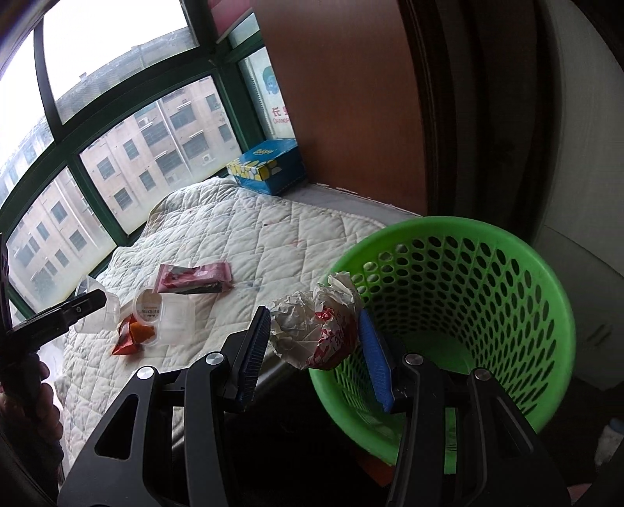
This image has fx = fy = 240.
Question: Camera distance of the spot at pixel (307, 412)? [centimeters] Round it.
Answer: 34 centimeters from the camera.

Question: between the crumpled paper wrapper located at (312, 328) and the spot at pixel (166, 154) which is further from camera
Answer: The spot at pixel (166, 154) is the more distant one.

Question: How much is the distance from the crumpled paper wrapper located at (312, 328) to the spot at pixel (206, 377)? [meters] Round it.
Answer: About 0.06 meters apart.

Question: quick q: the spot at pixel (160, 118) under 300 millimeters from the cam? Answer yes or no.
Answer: No

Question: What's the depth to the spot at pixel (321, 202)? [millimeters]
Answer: The spot at pixel (321, 202) sits about 474 millimeters away.

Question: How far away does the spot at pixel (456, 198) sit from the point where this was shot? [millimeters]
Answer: Depth: 376 millimeters.

